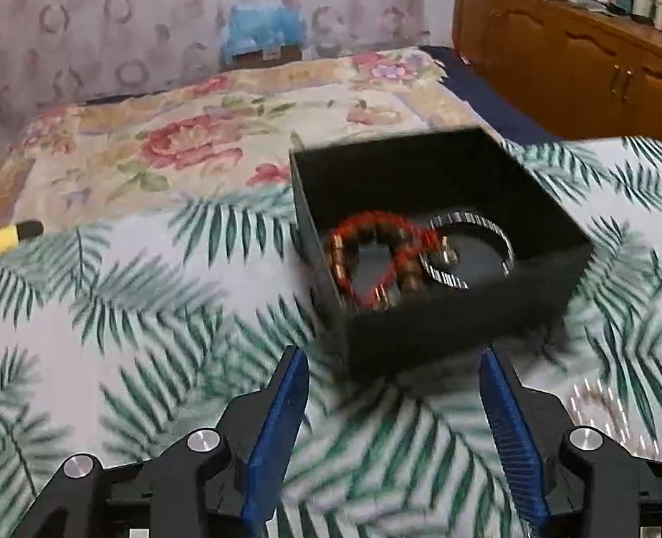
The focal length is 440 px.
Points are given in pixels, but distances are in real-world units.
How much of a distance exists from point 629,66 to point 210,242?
1.443m

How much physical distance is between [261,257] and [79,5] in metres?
1.975

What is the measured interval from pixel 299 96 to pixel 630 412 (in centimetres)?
116.1

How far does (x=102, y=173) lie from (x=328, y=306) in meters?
0.951

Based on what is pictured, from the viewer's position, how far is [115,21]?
1.576 m

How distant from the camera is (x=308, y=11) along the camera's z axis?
1.809 m

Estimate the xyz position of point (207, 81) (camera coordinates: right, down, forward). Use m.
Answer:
(-0.408, -0.583, 1.273)

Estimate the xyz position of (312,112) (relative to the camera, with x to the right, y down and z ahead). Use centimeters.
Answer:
(-5.4, -40.2, 108.7)

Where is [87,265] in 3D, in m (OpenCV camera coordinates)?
(-0.175, 0.000, 0.280)

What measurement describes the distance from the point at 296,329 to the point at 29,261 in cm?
22.8

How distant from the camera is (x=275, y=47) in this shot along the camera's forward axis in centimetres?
171.6

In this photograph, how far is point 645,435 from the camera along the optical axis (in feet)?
0.547

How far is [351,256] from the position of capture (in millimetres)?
265

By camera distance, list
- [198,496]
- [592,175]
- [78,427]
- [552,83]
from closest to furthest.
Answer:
[198,496] → [78,427] → [592,175] → [552,83]

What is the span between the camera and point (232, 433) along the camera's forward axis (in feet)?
0.284

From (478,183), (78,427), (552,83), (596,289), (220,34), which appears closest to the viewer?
(78,427)

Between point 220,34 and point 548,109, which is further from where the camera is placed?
point 220,34

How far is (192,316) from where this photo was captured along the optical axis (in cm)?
24.4

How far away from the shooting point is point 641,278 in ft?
0.784

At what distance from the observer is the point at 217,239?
0.290 m

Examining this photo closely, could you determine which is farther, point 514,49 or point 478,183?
point 514,49

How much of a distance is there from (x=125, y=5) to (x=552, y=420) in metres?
2.117

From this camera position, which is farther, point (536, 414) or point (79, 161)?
point (79, 161)
